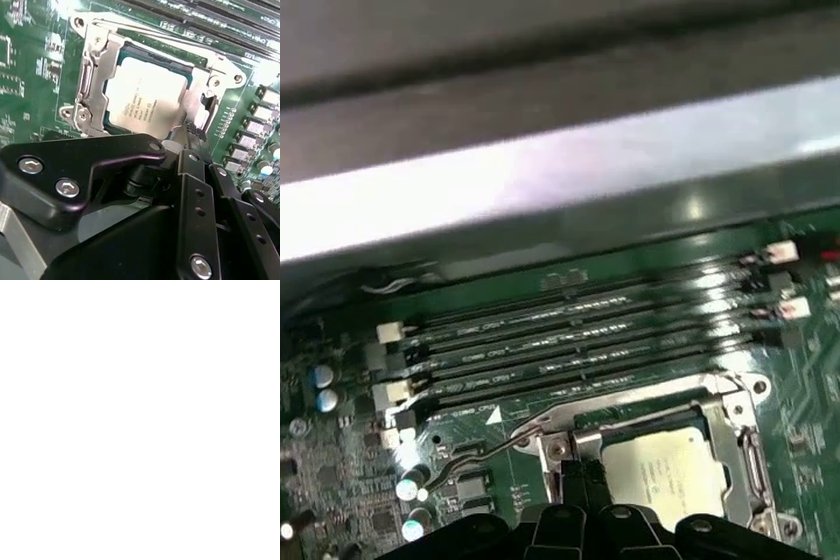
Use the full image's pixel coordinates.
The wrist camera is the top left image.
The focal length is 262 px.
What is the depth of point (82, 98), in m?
0.157
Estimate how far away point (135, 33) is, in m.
0.140
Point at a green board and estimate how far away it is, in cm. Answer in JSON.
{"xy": [10, 86], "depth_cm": 16.1}
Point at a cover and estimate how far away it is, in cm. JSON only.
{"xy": [92, 72], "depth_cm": 14.8}
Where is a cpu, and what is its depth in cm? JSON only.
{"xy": [148, 92], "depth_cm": 15.1}
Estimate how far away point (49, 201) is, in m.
0.067
